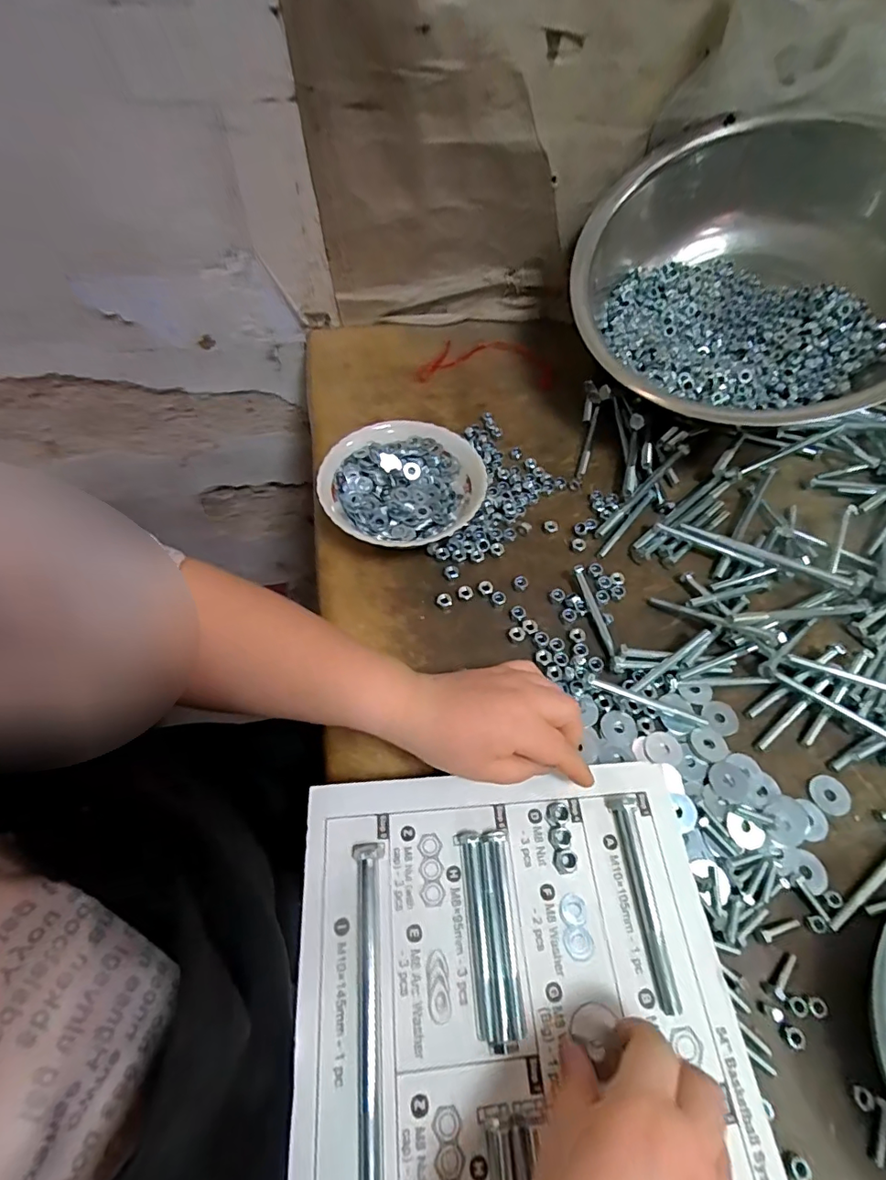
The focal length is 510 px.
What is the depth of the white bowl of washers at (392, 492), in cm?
47.7
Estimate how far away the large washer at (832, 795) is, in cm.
36.8
